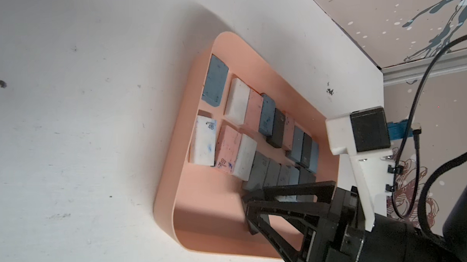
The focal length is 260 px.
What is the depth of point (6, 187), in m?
0.156
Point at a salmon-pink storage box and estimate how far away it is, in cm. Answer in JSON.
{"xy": [199, 212], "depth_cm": 25.3}
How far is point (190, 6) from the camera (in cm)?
26.4
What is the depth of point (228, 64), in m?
0.284
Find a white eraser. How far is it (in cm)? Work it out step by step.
Pixel: (204, 134)
Edge pixels: (201, 164), (205, 116)
Span in pixels = sqrt((205 - 201)**2 + (164 - 116)**2) = 48 px
Real span ~ 4.4 cm
Distance = focal length * real span / span in pixels = 260 * 4.4 / 48 = 23.8 cm
